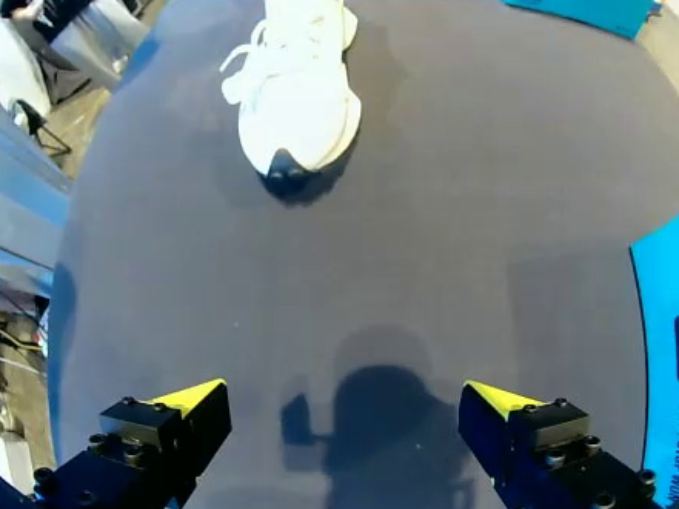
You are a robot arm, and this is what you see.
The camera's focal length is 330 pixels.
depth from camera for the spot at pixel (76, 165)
35.0 centimetres
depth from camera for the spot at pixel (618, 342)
19.4 centimetres
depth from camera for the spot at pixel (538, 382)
19.8 centimetres
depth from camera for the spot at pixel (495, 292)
22.5 centimetres
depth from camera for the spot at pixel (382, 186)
26.4 centimetres
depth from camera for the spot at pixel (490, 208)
24.6 centimetres
